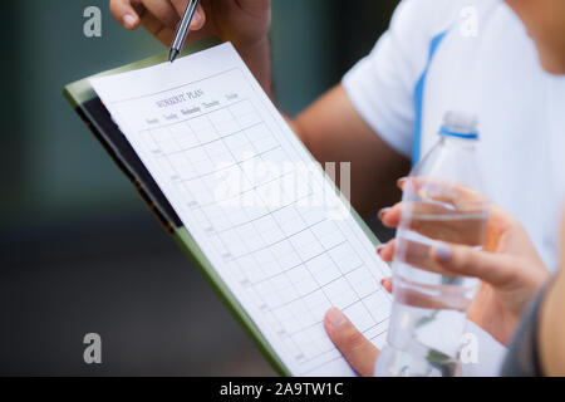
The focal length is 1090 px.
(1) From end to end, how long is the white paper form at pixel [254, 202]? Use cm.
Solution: It's 28.8 cm long.
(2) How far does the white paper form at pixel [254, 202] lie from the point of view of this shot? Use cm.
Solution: Looks like 86.0 cm.
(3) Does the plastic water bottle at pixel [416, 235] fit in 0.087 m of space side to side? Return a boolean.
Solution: true
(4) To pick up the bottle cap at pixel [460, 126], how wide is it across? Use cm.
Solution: Maybe 2.4 cm.
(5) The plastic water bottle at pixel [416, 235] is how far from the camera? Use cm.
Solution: Approximately 83.6 cm.
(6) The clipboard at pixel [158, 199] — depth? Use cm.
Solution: The camera is 82.2 cm from the clipboard at pixel [158, 199].
